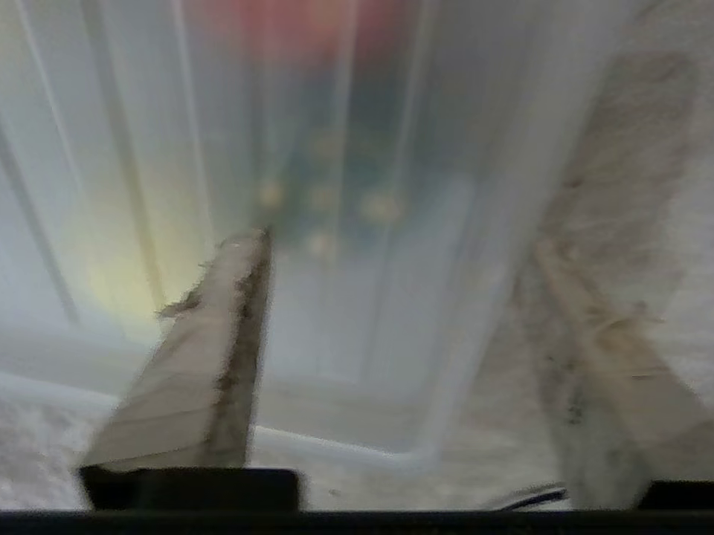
Prompt: Check whether the distance from the camera to the surface at (86, 321) exceeds 12 centimeters.
Response: yes

Prompt: Estimate the true distance between the surface at (86, 321) and the surface at (525, 210). Measure in centimeters. A rough figure will do. Number only.
Response: 22

Prompt: I wonder if the surface at (111, 253) is further away from the camera than the surface at (525, 210).
Response: yes

Prompt: Guess how far the surface at (422, 134) is from the lens. Measure in centimeters. A rough figure will do. Number only.
Response: 17

Prompt: camera to the surface at (251, 218) distance pls
Measure in centimeters. A rough figure will do. Number only.
Response: 20

Prompt: Tell me how far into the scene the surface at (611, 143) sits, measured from the camera. Measure in centimeters. A rough figure will do. Number only.
Response: 17

Prompt: Depth of the surface at (692, 122) from the viewer? Measure in centimeters. A rough figure will do. Number only.
Response: 16

